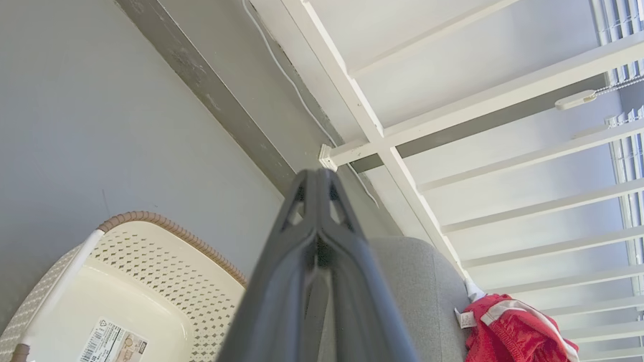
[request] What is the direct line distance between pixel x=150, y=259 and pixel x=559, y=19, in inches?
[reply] 40.9 inches
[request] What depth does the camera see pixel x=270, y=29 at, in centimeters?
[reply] 94.9 centimeters
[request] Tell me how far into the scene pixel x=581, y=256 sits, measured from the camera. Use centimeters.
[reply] 121.2 centimeters
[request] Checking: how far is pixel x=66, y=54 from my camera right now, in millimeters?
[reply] 488 millimeters
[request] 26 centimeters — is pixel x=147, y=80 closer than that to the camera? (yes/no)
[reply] no
